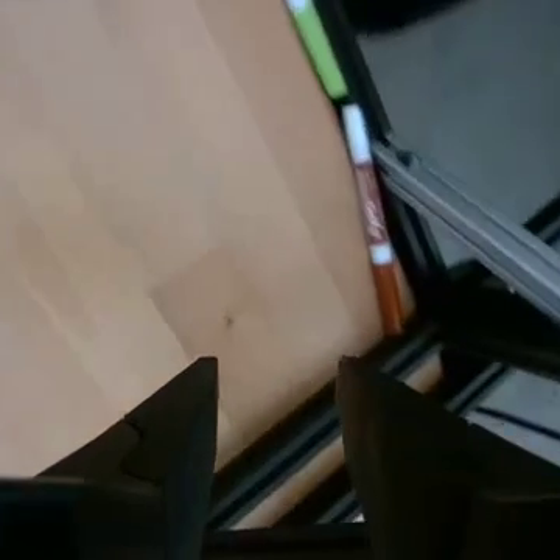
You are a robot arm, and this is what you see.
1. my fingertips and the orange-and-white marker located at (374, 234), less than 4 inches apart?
no
